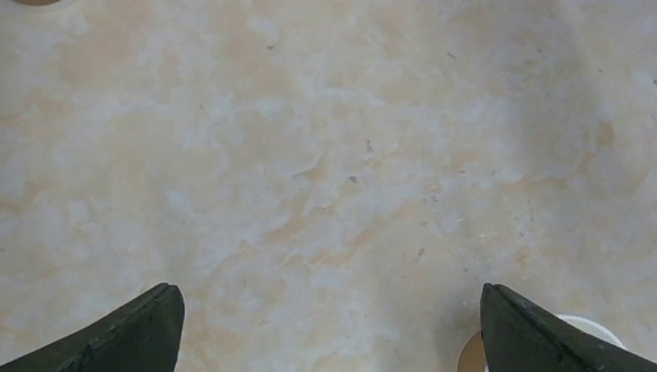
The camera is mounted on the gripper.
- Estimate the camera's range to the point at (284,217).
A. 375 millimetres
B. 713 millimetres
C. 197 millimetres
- A
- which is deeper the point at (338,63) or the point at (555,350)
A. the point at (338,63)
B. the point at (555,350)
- A
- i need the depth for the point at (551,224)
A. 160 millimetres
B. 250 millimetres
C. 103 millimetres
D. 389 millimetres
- D
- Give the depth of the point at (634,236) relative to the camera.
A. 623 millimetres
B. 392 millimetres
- B
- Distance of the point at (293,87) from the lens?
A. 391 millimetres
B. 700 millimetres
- A
